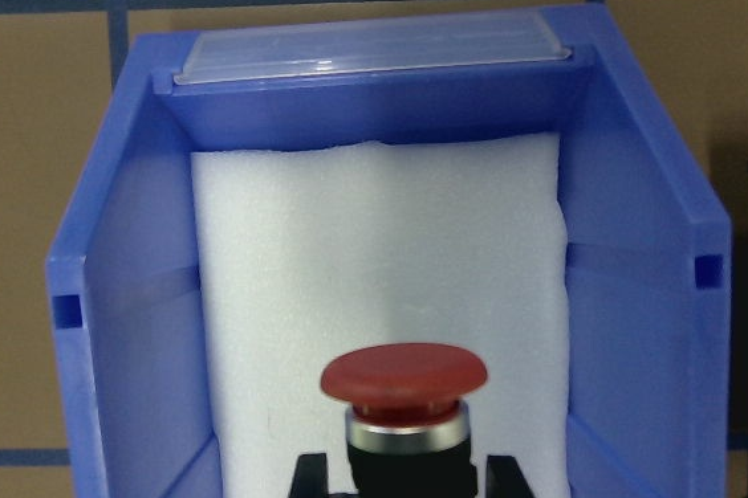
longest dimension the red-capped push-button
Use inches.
1.5 inches.

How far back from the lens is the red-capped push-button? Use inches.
5.3 inches.

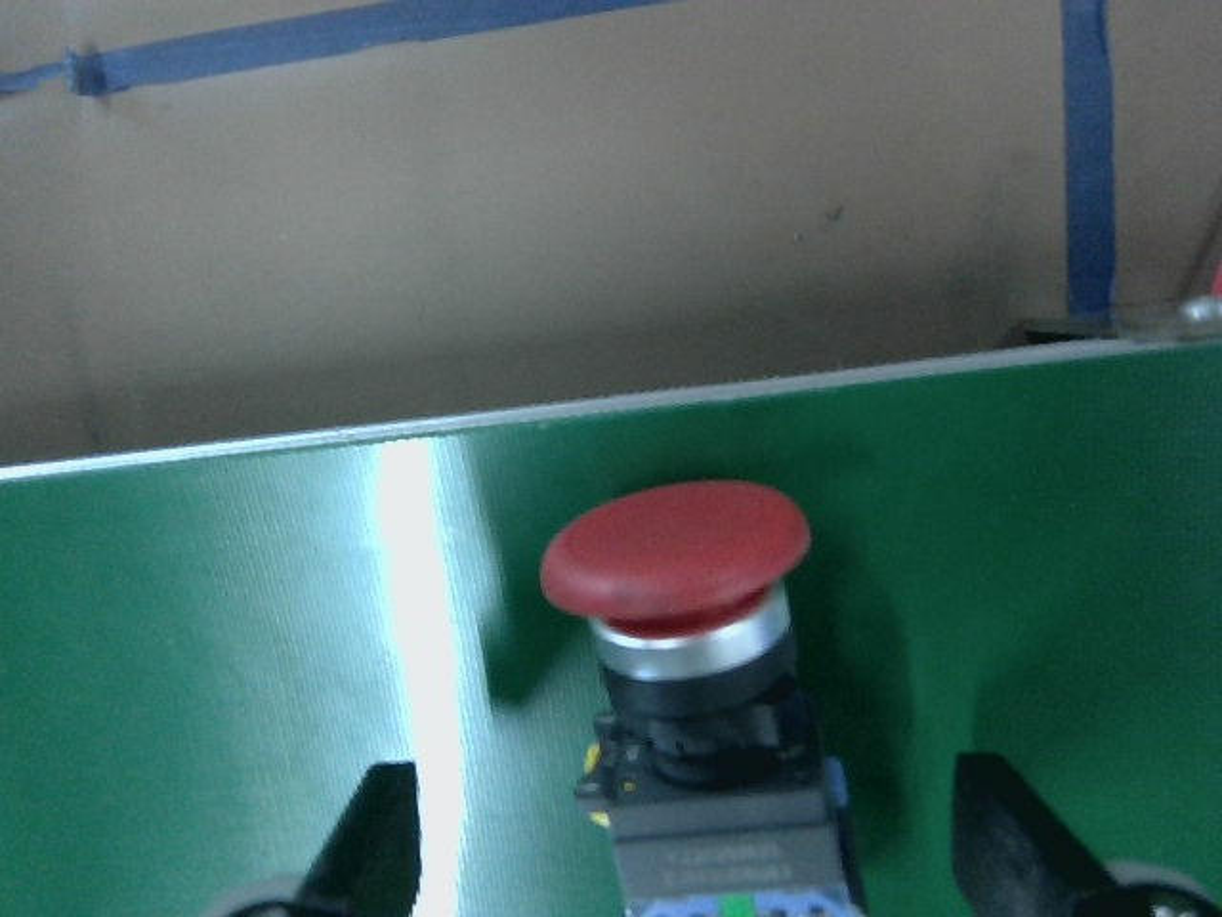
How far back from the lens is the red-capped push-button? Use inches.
5.1 inches.

